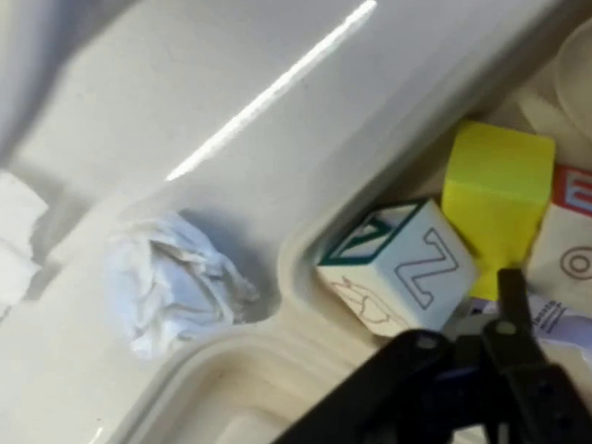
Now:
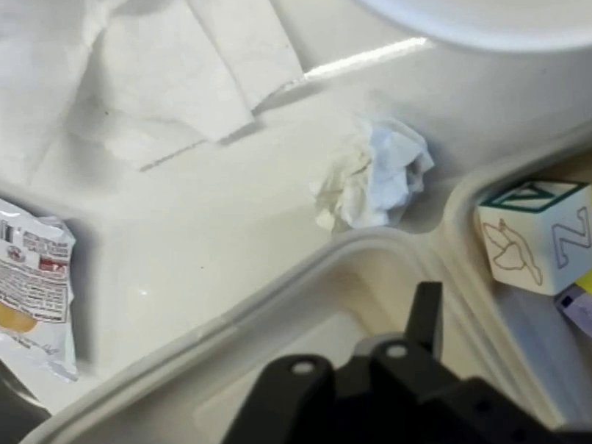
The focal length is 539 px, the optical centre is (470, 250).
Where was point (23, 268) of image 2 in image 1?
out of view
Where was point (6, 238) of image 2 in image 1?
out of view
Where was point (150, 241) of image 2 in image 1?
[31, 416]
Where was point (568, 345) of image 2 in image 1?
hidden
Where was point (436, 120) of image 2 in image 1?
[226, 186]
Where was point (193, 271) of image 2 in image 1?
[92, 426]
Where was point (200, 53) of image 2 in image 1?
out of view
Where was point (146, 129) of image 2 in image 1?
out of view
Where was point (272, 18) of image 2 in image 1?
out of view
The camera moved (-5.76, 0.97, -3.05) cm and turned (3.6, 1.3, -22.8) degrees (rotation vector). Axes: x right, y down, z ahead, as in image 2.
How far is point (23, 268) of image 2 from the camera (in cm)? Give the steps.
Same point in image 1: out of view, so can't triangulate
Estimated depth ≈ 26.1 cm
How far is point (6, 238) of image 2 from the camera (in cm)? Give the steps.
Same point in image 1: out of view, so can't triangulate
Estimated depth ≈ 25.3 cm
